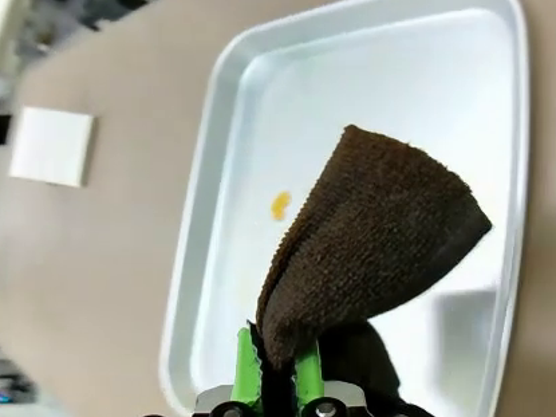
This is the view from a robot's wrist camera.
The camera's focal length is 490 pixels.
The vector from the cloth at (374, 231) to the spot at pixel (16, 390) has a length of 265.6 centimeters.
The spot at pixel (359, 355) has a depth from the camera of 13.5 centimeters.
In this photo, of the spot at pixel (26, 6) and the cloth at (374, 231), the more distant one is the spot at pixel (26, 6).
